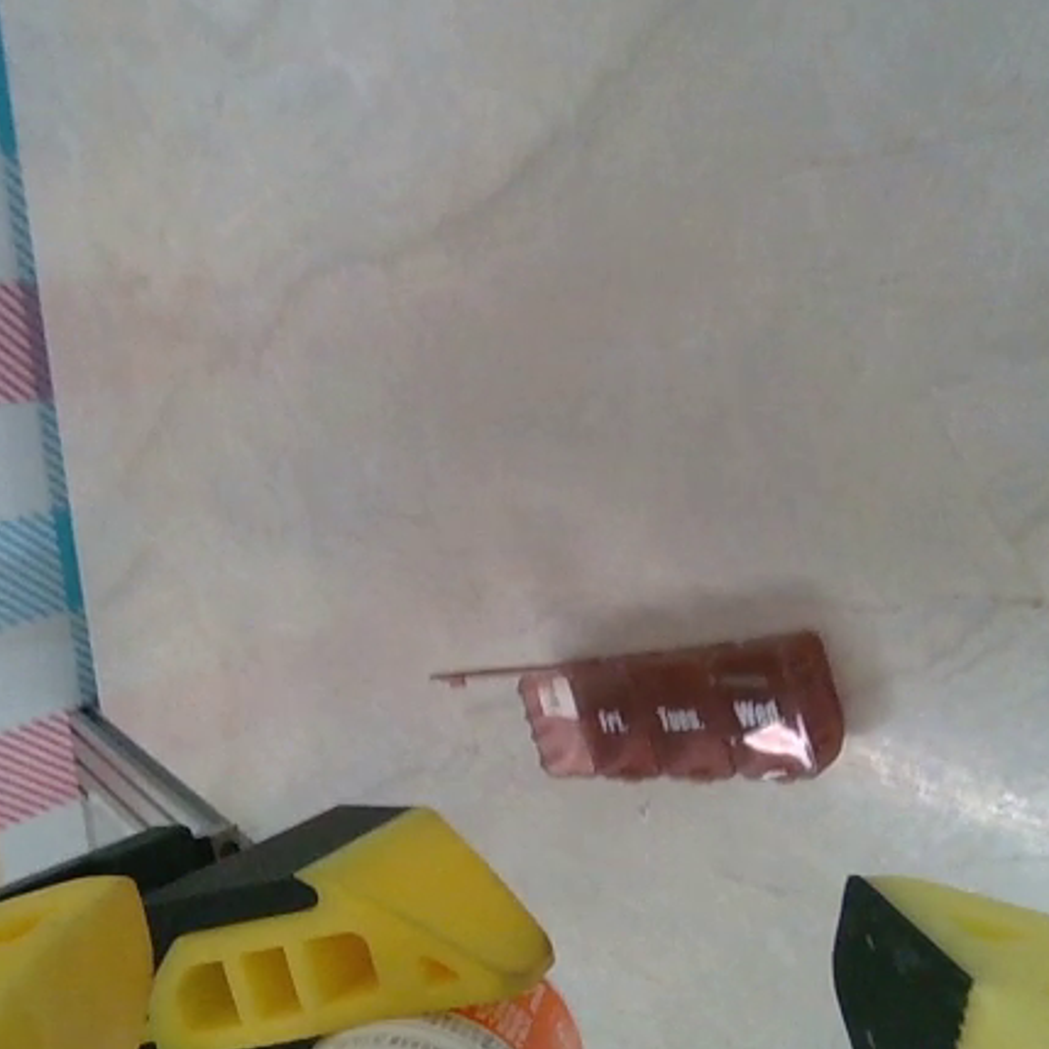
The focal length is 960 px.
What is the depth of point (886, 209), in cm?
23.9
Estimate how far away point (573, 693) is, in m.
0.33
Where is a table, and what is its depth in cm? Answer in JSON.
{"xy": [685, 267], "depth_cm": 28.4}
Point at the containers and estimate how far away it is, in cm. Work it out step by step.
Location: (685, 707)
Endpoints: (634, 652), (648, 779)
Size in pixels = sqrt((648 - 634)^2 + (779 - 652)^2) = 128 px
True size: about 4.2 cm
Depth = focal length * true size / size in pixels = 960 * 4.2 / 128 = 31.5 cm
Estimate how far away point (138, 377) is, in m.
0.56
